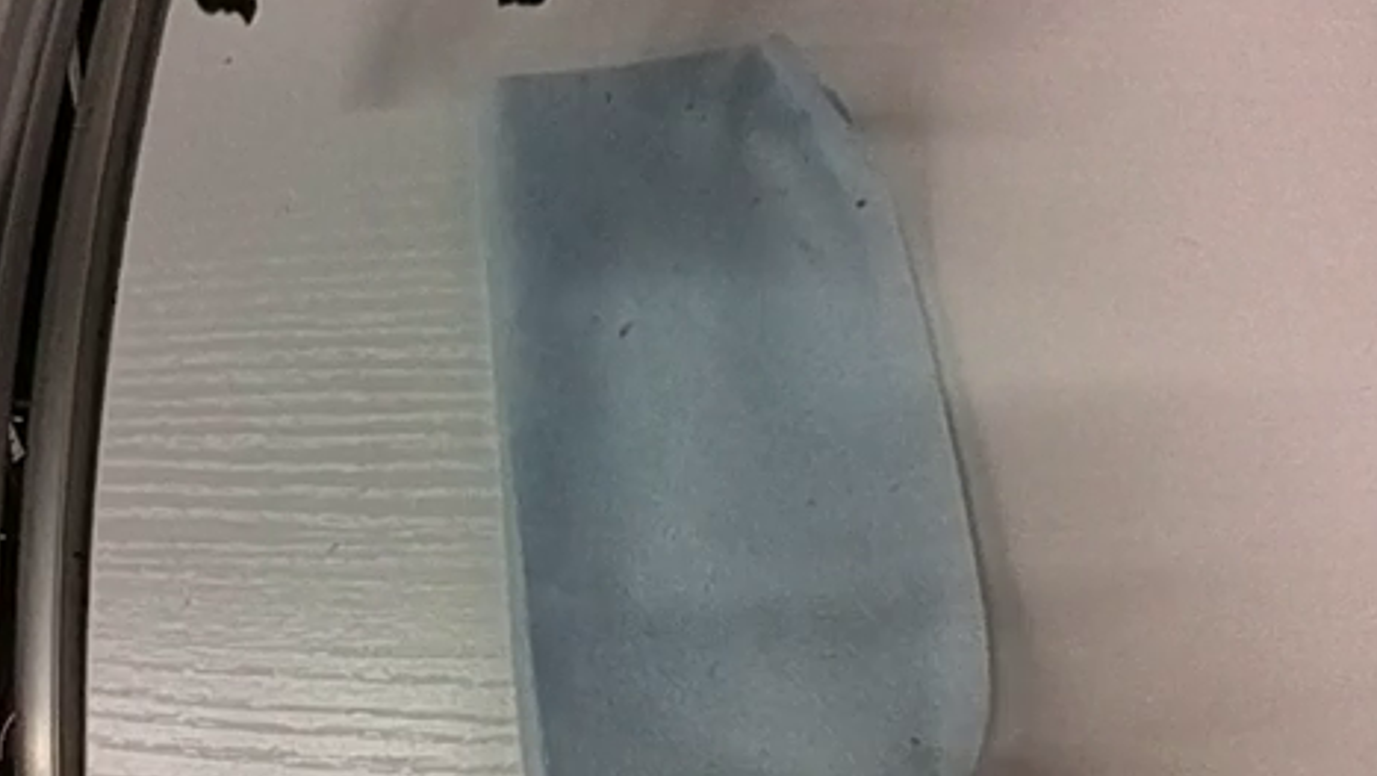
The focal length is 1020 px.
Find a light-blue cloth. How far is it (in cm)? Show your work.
Pixel: (750, 603)
Opposite edges: (508, 518), (960, 481)
Size in pixels = sqrt((960 - 508)^2 + (518 - 481)^2) = 454 px
Actual size ≈ 7.0 cm
Depth = focal length * actual size / size in pixels = 1020 * 7.0 / 454 = 15.7 cm
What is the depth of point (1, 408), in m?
0.166
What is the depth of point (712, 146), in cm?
16.7
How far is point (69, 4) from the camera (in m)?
0.186
